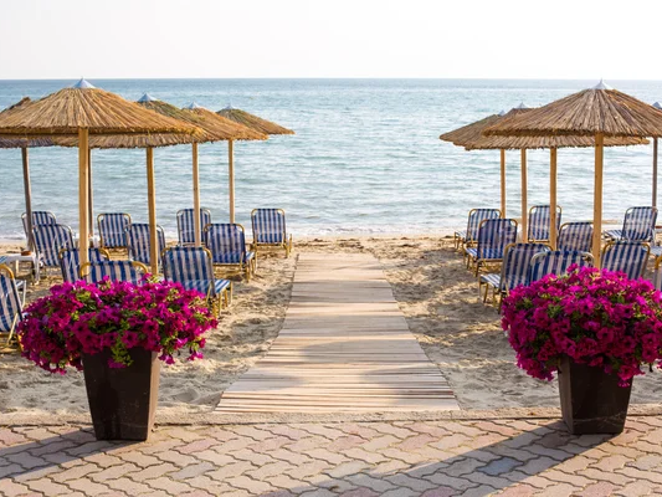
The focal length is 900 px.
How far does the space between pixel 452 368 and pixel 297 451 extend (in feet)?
7.63

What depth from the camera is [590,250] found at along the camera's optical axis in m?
11.9

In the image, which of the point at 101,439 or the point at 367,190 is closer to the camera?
the point at 101,439

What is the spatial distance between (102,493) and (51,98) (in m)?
4.31

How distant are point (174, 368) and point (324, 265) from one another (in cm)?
523

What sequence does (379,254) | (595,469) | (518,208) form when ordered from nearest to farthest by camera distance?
1. (595,469)
2. (379,254)
3. (518,208)

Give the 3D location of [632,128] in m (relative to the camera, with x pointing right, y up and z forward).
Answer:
(2.59, 1.03, 7.66)

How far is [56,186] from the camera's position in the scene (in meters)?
32.7

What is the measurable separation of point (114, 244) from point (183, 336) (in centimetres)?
765

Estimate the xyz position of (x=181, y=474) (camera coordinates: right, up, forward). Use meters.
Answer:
(-0.82, -1.25, 4.98)

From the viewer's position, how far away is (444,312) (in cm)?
960

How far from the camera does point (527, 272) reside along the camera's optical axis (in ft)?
28.5

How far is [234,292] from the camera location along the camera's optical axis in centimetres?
1071

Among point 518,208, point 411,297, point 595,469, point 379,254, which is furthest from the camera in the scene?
point 518,208

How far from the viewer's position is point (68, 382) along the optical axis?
22.6 feet

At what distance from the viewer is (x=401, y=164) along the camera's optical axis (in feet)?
124

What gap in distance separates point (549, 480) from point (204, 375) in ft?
10.4

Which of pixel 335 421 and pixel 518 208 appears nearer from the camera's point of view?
pixel 335 421

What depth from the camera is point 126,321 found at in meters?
5.22

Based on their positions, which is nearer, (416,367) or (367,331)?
(416,367)

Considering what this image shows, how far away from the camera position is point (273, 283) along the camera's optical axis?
11.2 meters

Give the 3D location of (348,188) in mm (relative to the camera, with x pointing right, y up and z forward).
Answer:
(591, 2046, 30479)

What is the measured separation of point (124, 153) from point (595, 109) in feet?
120
